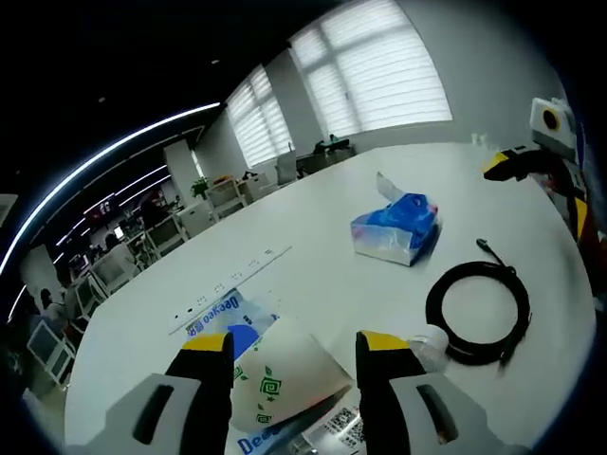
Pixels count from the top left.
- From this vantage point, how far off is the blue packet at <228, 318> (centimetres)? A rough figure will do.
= 25
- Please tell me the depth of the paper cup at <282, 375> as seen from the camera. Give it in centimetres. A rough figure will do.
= 10
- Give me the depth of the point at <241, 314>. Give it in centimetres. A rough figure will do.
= 25
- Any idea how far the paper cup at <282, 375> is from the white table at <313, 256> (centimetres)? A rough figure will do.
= 26
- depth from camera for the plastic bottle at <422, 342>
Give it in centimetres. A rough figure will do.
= 11
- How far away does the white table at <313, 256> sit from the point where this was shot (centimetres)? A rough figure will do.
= 35
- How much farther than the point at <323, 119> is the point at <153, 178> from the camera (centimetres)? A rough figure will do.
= 214
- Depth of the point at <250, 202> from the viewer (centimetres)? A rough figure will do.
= 303
